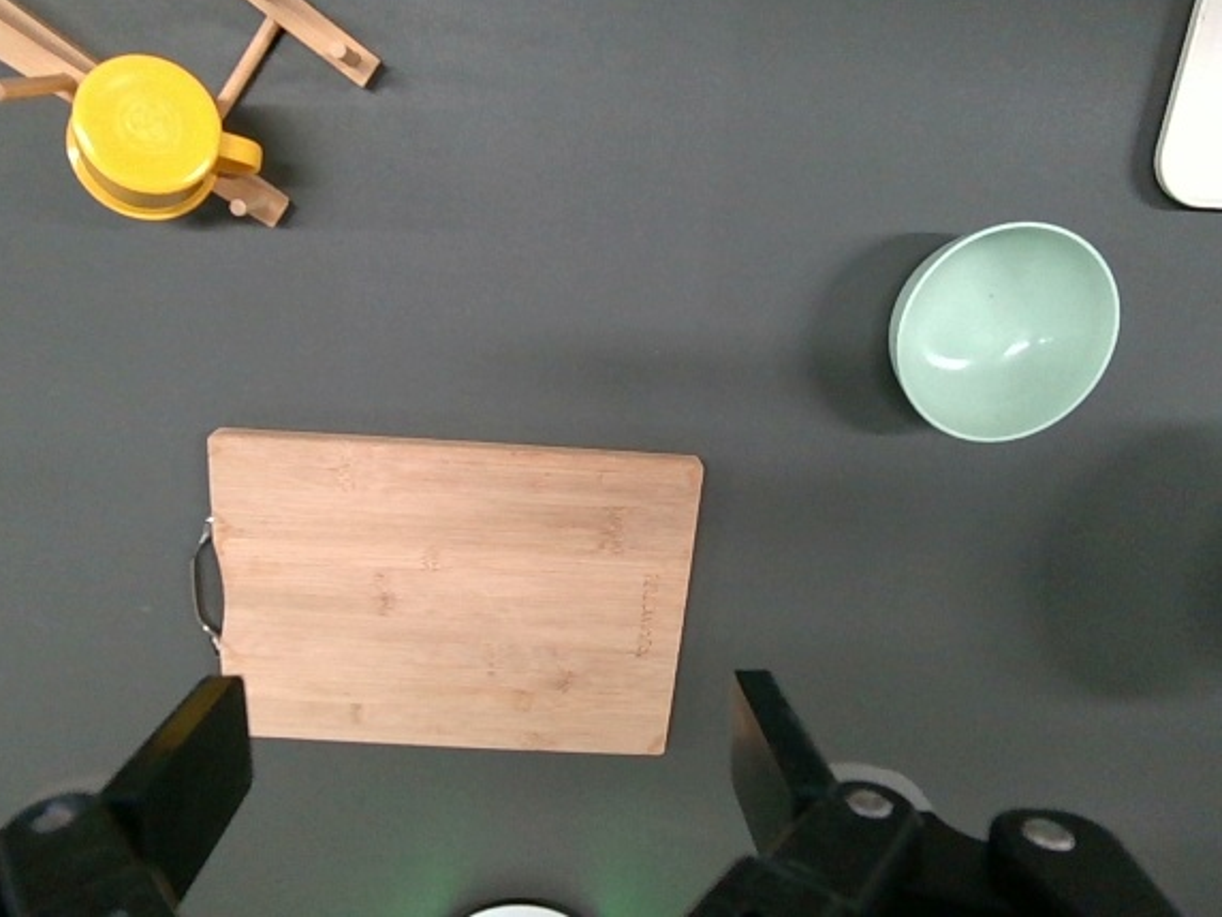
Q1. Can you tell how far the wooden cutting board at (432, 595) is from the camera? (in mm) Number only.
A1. 581

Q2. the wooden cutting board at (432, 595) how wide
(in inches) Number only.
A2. 12.8

